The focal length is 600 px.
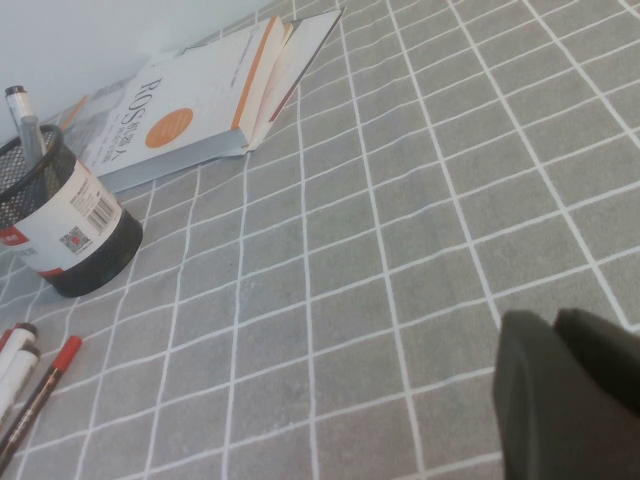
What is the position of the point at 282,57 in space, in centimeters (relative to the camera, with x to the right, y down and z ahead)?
(-2.9, -18.7, 59.8)

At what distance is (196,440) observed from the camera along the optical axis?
324 millimetres

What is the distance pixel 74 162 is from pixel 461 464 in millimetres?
341

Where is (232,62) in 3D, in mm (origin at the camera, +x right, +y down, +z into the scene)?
(-78, -182, 596)

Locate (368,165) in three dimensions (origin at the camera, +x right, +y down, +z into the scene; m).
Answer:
(0.040, -0.057, 0.423)

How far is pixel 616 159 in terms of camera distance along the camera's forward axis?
0.32m

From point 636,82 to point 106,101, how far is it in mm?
564

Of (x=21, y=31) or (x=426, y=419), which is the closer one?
(x=426, y=419)

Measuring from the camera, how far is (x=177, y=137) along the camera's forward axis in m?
0.55

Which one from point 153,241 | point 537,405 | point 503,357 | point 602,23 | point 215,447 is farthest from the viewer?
point 153,241

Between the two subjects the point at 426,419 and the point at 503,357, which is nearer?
the point at 503,357

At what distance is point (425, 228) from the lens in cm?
35.2

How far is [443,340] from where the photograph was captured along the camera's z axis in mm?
292

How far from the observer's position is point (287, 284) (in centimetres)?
37.6

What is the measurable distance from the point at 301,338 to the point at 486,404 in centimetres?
11.4

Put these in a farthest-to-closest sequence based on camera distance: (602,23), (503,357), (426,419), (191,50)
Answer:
(191,50)
(602,23)
(426,419)
(503,357)

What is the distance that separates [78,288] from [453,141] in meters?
0.30

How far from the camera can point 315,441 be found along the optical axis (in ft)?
0.95

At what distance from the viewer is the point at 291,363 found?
32.9 centimetres

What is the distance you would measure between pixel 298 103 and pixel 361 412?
32.1cm

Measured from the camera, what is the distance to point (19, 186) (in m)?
0.41

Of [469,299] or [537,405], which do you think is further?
[469,299]

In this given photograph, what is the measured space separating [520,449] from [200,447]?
0.26 m
